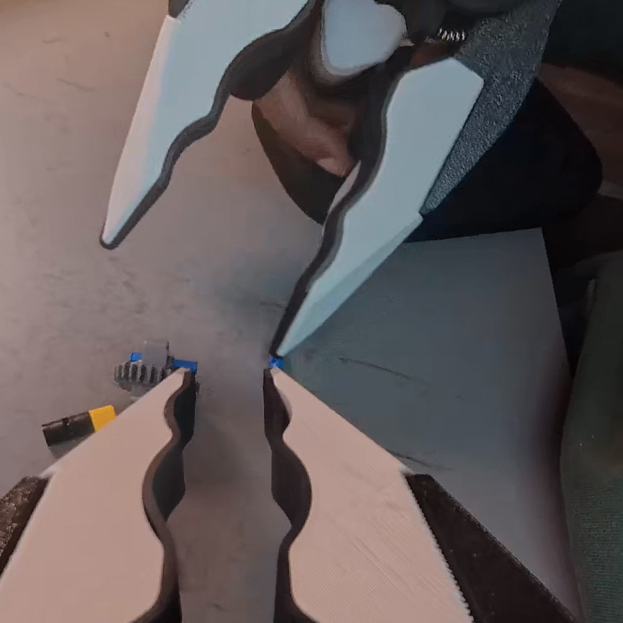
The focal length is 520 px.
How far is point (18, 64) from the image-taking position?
10.68 inches

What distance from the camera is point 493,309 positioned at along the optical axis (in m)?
0.26

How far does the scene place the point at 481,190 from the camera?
280 mm

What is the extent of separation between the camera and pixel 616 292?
0.859ft

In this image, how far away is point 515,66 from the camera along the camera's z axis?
18.5cm

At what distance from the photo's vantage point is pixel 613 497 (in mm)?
176

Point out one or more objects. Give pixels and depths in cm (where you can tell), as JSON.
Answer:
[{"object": "blue pin", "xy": [275, 362]}, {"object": "gear", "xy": [139, 370], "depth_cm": 17.4}]

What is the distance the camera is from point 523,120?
0.32m

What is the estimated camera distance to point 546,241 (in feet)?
1.02
